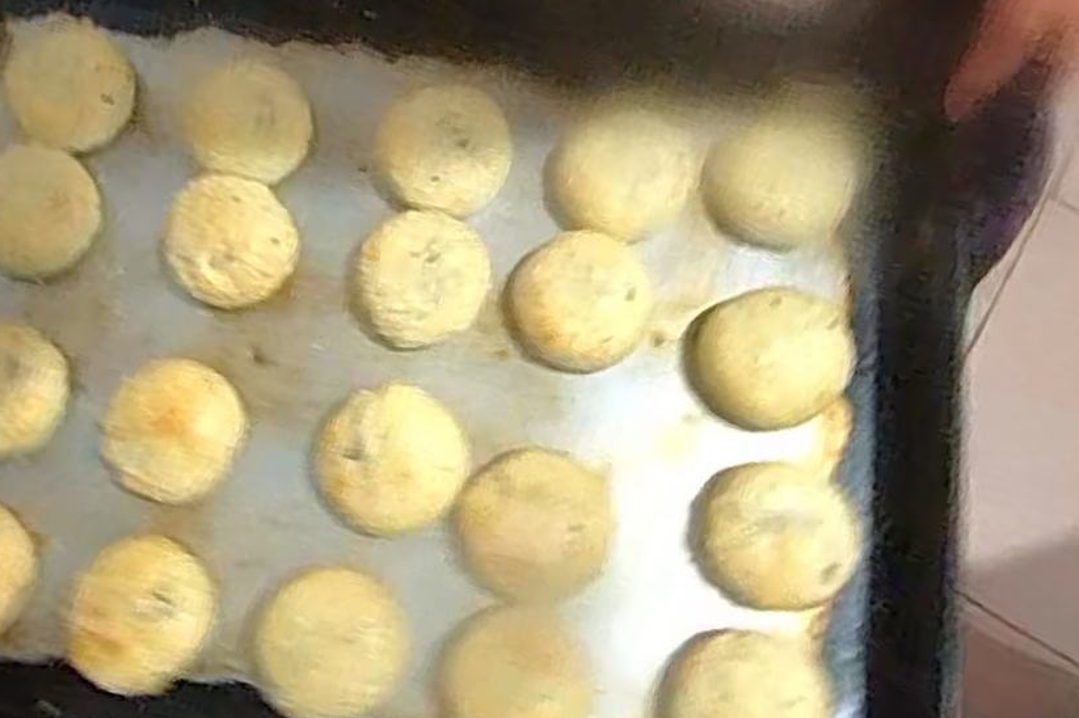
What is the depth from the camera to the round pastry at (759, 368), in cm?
44.3
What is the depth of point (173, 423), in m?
0.425
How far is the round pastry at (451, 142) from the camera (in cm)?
46.7
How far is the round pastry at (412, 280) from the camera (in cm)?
45.5
